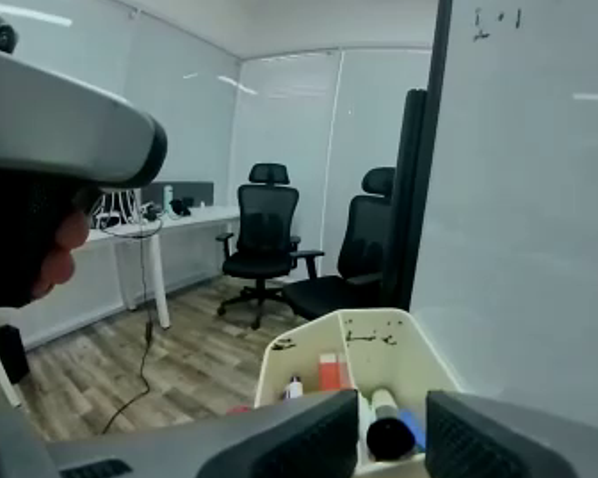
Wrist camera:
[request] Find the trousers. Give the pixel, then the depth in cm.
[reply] I can't spot any trousers.
